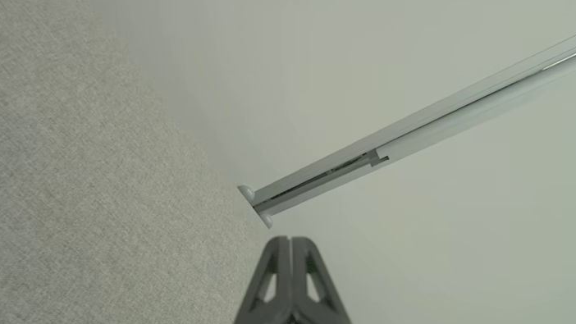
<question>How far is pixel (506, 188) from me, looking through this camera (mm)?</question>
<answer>~755 mm</answer>
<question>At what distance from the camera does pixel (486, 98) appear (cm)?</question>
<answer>~69.6 cm</answer>
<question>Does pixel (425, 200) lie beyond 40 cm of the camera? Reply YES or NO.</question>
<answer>YES</answer>
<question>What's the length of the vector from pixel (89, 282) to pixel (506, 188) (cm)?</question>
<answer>~76.0 cm</answer>
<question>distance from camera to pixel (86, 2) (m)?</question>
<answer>~0.363 m</answer>
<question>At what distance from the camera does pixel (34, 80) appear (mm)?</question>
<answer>~246 mm</answer>
